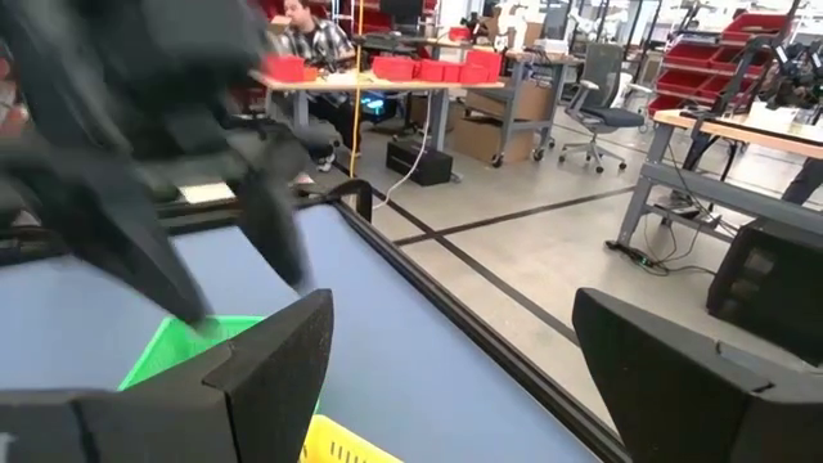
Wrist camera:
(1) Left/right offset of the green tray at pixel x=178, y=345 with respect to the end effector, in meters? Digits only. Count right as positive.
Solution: -0.229
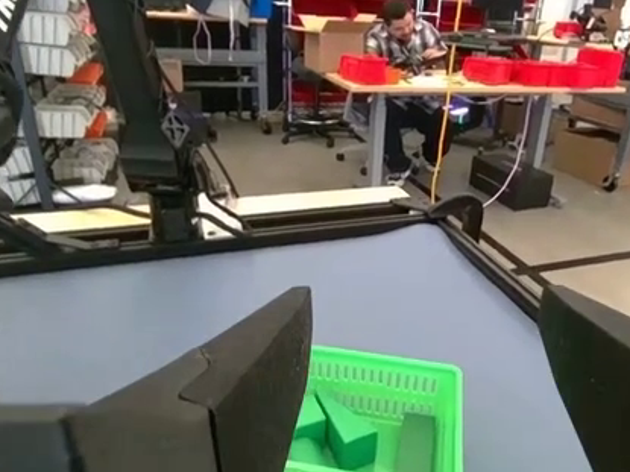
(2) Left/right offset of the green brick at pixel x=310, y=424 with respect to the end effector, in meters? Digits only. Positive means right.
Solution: -0.060
